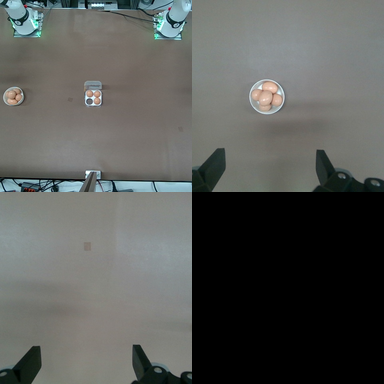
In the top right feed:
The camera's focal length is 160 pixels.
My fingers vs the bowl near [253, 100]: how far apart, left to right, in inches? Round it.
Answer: 3in left
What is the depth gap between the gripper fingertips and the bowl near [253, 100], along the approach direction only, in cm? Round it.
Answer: approx. 39cm
